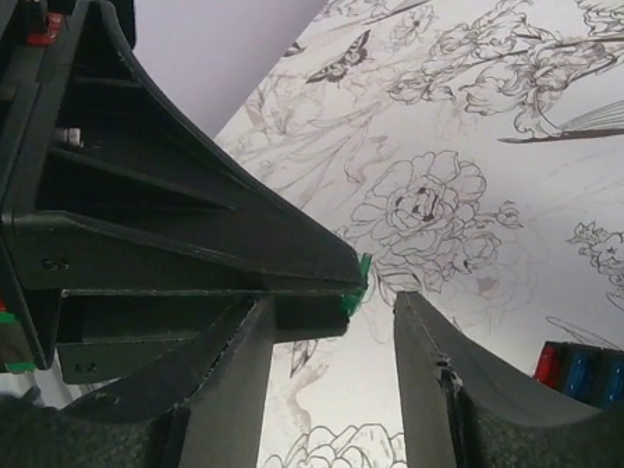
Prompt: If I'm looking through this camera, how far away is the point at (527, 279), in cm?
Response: roughly 30.8 cm

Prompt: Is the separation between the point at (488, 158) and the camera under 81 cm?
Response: yes

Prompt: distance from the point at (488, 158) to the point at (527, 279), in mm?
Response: roughly 109 mm

